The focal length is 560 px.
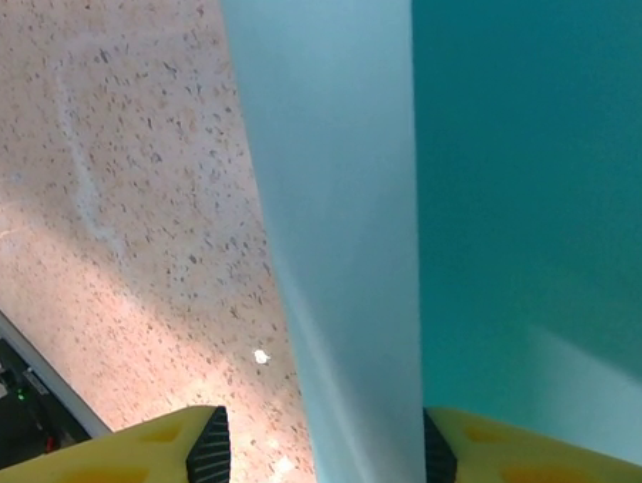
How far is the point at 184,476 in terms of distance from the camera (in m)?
0.07

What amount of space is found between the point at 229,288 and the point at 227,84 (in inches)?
2.75

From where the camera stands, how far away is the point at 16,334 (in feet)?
1.64

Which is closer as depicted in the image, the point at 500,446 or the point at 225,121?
the point at 500,446

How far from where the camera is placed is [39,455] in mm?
467

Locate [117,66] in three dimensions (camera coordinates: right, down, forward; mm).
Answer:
(-67, -57, 179)

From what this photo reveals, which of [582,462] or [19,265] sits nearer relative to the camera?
[582,462]

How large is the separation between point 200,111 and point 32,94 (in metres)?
0.13

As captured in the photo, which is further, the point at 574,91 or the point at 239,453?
the point at 239,453

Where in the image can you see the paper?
[338, 163]

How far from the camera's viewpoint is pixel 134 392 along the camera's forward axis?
0.30 metres

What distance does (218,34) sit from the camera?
0.14 metres

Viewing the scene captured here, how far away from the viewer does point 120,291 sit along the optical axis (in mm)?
259

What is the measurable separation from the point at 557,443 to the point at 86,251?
246mm

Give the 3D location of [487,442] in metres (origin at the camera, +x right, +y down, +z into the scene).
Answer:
(0.022, 0.027, 0.075)

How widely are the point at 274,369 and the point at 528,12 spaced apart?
137 mm

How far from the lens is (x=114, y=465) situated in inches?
2.75

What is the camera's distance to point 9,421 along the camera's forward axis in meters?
0.47
